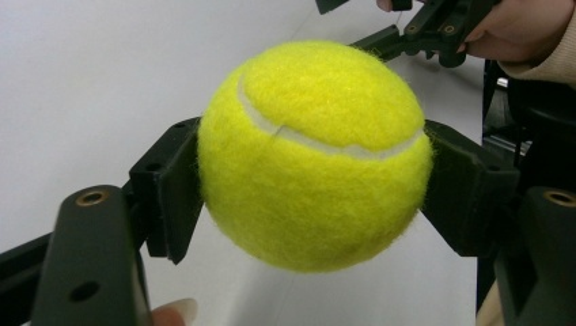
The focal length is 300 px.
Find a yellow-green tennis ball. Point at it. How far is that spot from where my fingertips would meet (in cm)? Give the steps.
Where the fingertips would meet: pixel (301, 150), depth ~ 10.8 cm
Yellow-green tennis ball: pixel (314, 152), depth ~ 6.9 cm
Ahead = object depth - fingertip depth = 6.9 - 10.8 = -3.9 cm
Right of the fingertips ~ 0.2 cm
Down from the fingertips ~ 0.2 cm
Distance = sqrt(ahead**2 + right**2 + down**2) = sqrt((-3.9)**2 + 0.2**2 + 0.2**2) = 3.9 cm
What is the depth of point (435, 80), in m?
0.305
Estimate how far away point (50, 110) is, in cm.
20.9
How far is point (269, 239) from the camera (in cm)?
7.9
